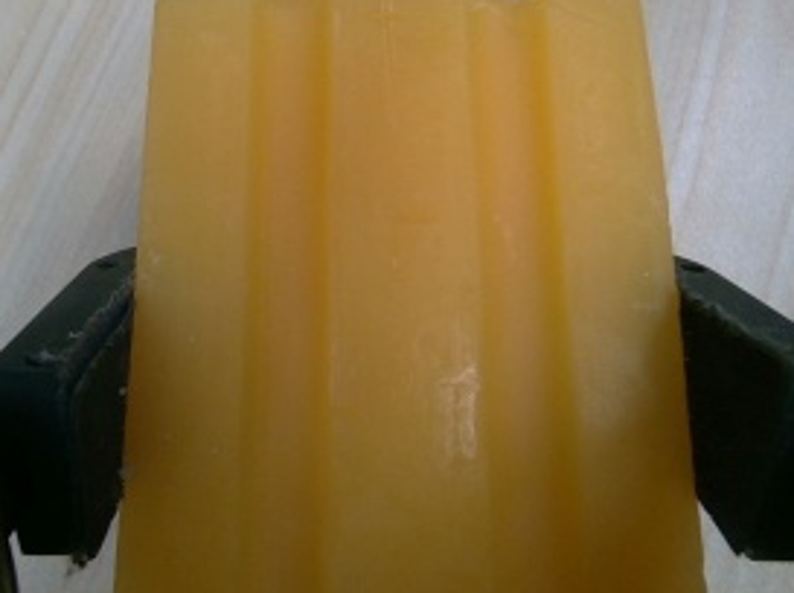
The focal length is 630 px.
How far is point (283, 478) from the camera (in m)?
0.07
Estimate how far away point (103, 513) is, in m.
0.07
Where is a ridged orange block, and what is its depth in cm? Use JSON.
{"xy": [408, 396], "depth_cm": 7.4}
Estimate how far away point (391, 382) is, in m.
0.07
